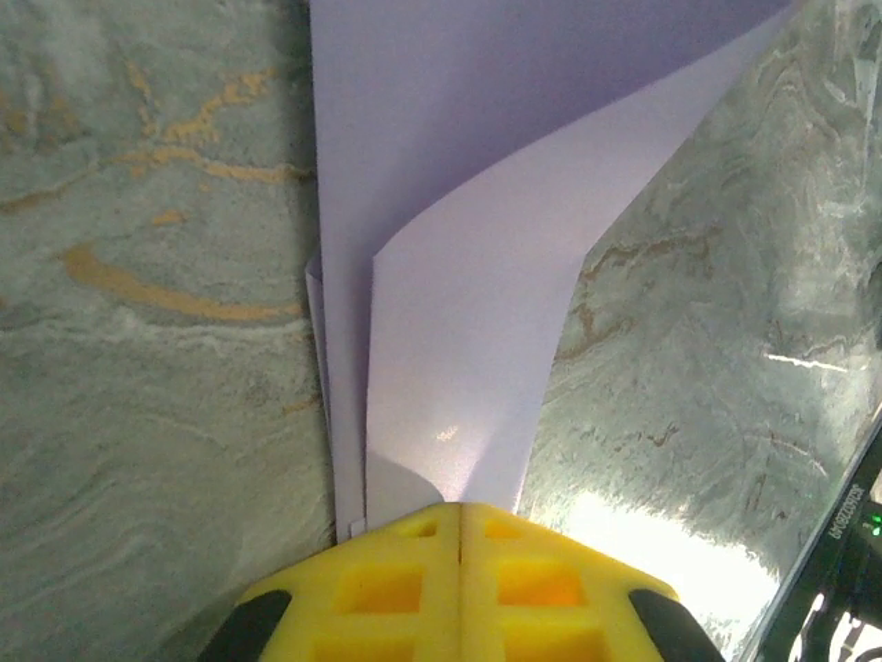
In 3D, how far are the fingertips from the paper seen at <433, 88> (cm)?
7.1 cm

